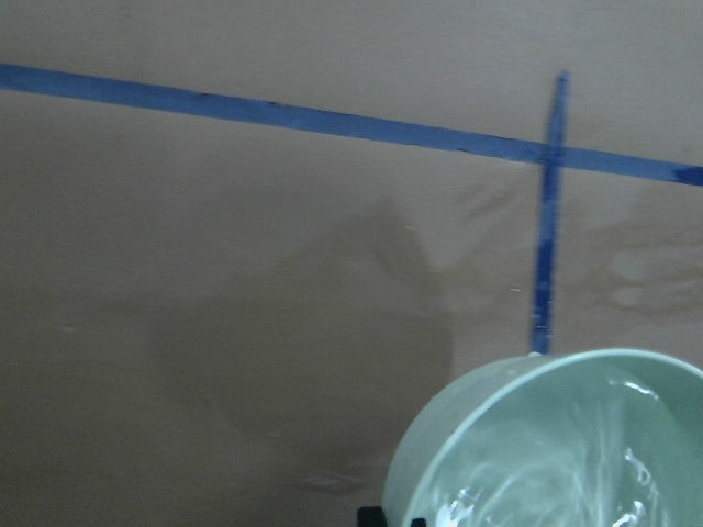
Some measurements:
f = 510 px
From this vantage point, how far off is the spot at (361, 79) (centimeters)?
approximately 22.4 centimeters
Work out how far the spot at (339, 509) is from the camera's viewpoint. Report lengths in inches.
approximately 9.0 inches
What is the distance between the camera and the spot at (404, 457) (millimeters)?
approximately 171 millimeters
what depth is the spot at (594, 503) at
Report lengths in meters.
approximately 0.192 meters
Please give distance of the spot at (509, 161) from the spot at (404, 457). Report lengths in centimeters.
approximately 14.4 centimeters
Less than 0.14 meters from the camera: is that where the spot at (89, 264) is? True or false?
false
